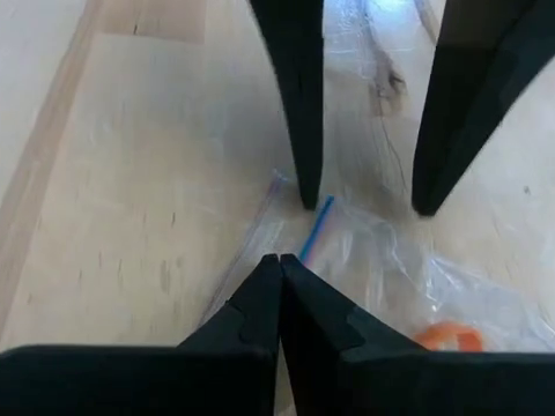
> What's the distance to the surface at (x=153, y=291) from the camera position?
About 11.4 cm from the camera.
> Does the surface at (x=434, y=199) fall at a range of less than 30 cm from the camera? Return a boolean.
true
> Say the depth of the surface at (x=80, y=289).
Looks like 11.1 cm.
